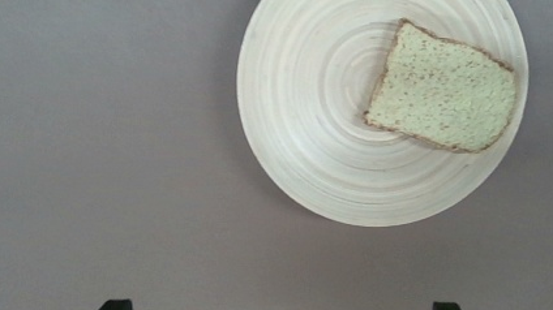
<question>From this vantage point, how far off is the bread located at <441, 91> in cm? A rough figure will do.</question>
<answer>~53 cm</answer>
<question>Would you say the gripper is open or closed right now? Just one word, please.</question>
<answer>Open</answer>
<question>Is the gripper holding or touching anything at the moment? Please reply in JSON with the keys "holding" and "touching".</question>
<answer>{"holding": null, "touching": null}</answer>
<question>depth of the plate located at <311, 84>
Answer in cm. A rough figure will do.</question>
<answer>~54 cm</answer>
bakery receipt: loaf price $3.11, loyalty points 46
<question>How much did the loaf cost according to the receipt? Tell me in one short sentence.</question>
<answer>The loaf cost $3.11.</answer>
<question>Determine the physical width of the bread located at <441, 91>. Answer in cm. A rough figure will do.</question>
<answer>~14 cm</answer>
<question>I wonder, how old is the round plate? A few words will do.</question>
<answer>Can't tell from the photo.</answer>
